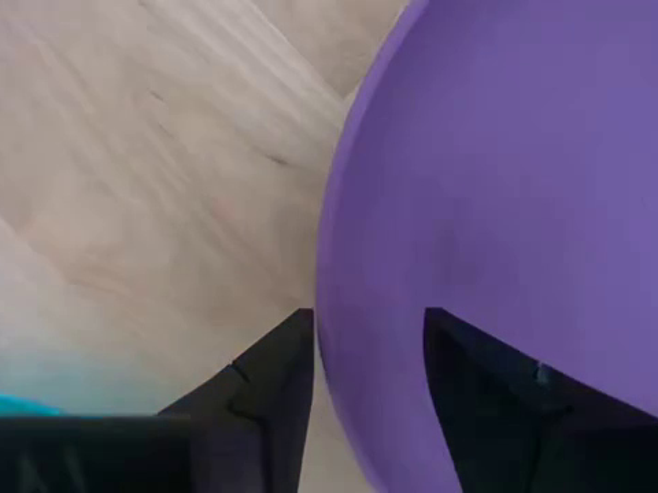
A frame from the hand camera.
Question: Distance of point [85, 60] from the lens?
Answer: 121 mm

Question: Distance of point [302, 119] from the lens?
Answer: 120 mm

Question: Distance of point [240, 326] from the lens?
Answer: 131 mm

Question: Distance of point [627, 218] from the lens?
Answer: 117 mm

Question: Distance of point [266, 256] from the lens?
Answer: 127 mm

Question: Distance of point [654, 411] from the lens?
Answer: 128 mm

